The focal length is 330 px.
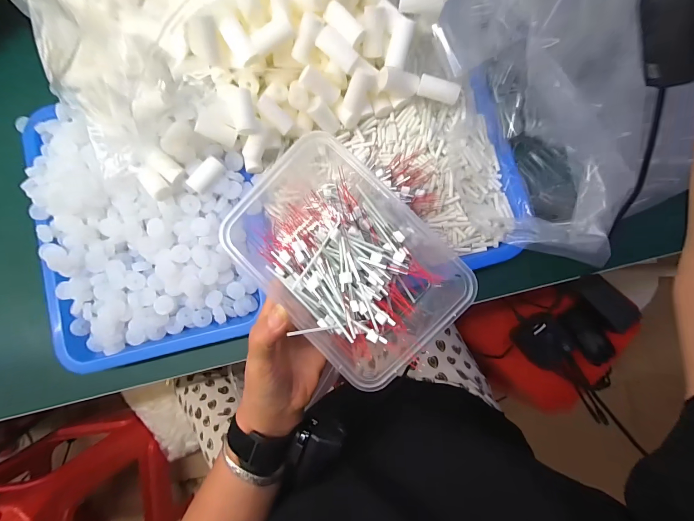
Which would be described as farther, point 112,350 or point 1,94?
point 1,94

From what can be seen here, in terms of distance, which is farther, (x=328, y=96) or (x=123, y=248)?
(x=123, y=248)

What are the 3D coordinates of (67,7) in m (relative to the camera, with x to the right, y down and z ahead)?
(-0.290, -0.262, 0.339)

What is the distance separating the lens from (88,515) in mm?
1071

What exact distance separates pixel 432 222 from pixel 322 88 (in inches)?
7.14

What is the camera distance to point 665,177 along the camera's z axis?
0.32 m

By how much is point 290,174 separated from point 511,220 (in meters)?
0.25

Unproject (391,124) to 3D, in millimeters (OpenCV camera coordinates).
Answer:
(51, -156, 375)

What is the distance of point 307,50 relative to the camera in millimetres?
316

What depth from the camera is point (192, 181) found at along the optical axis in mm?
342

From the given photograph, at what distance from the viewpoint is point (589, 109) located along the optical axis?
1.031ft

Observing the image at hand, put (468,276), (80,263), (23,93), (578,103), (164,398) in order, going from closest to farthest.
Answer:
1. (468,276)
2. (578,103)
3. (80,263)
4. (23,93)
5. (164,398)

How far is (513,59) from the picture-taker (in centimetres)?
33.2

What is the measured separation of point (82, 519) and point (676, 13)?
1685 millimetres

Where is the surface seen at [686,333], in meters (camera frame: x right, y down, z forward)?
(0.246, 0.053, 0.237)

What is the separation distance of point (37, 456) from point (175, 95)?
1322 millimetres

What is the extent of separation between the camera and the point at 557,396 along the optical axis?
0.65 metres

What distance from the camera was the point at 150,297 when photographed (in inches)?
15.08

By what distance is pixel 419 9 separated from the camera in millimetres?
310

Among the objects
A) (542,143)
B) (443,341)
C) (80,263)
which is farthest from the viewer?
(443,341)

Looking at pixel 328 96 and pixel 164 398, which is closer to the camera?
pixel 328 96

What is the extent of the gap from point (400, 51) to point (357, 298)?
0.24 meters

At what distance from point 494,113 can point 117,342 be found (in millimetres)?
504
